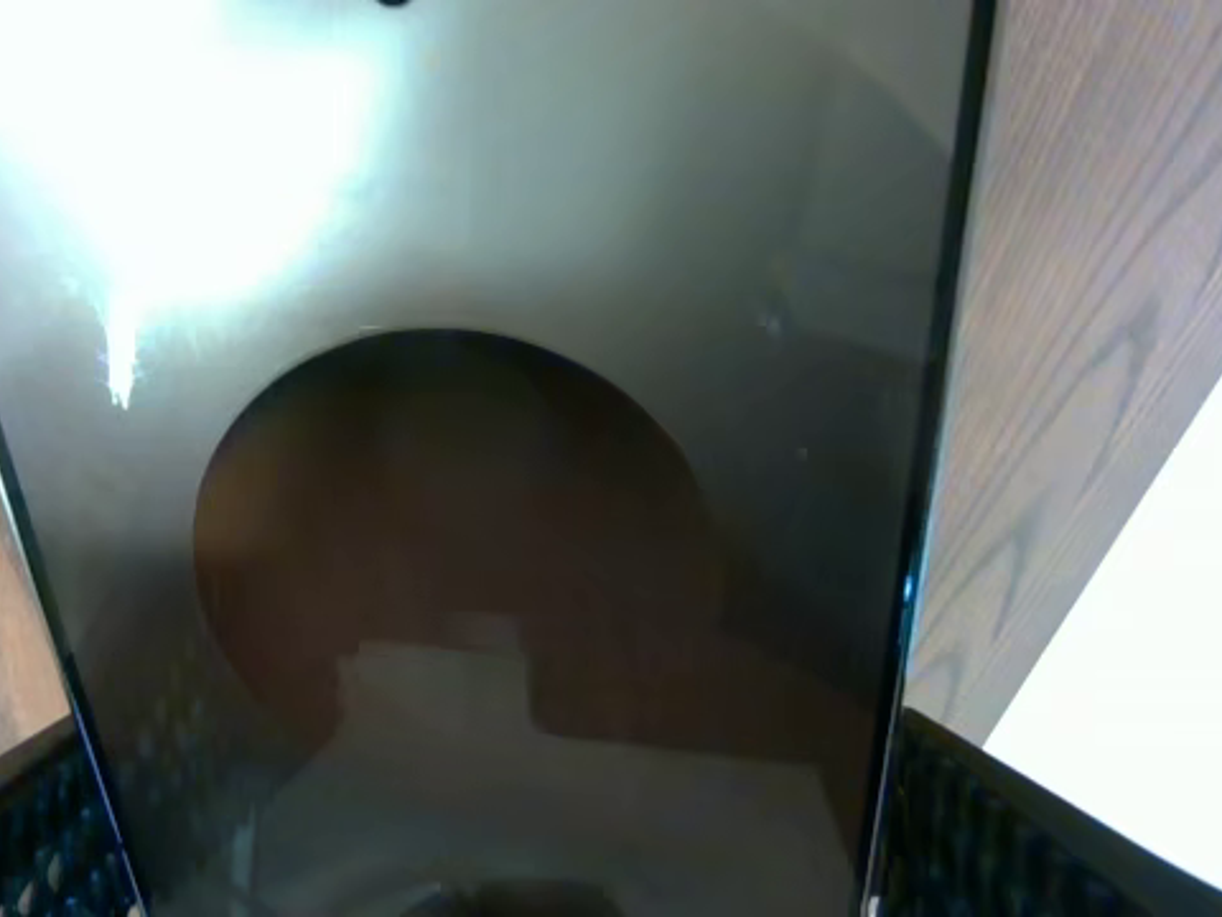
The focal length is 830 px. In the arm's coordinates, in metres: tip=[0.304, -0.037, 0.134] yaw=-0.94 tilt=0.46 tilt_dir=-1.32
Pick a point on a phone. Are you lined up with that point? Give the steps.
Phone: pixel (451, 289)
Going straight down, the gripper lands at: (521, 752)
Offset right in the picture ≈ 0.000 m
Offset up in the picture ≈ 0.052 m
Picture right, in the arm's axes = (cos(yaw), sin(yaw)) = (cos(-0.94), sin(-0.94)) = (0.590, -0.808)
Picture up, in the arm's axes = (-sin(yaw), cos(yaw)) = (0.808, 0.590)
Move = offset right · picture right + offset up · picture up = 0.000 · (0.590, -0.808) + 0.052 · (0.808, 0.590) = (0.042, 0.031) m
Target = tip + move = (0.304, -0.037) + (0.042, 0.031) = (0.346, -0.006) m
Distance to move = √(0.042² + 0.031²) = 0.052 m
Lined up (within 0.02 m)? 0.052 ≥ 0.02, so no
